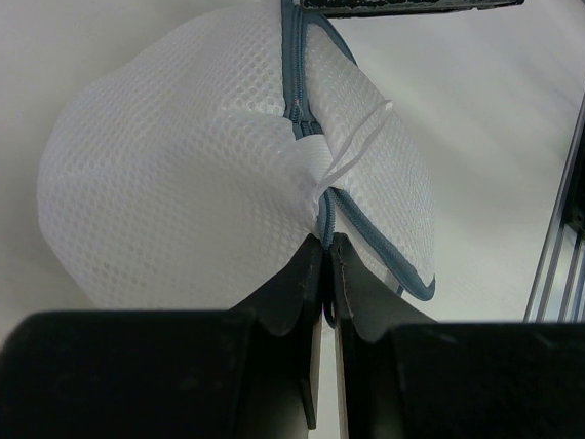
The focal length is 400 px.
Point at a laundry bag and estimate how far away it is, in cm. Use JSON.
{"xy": [244, 138], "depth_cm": 14.7}
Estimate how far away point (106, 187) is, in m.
0.17
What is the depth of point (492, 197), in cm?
40.7
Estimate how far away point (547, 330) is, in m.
0.03
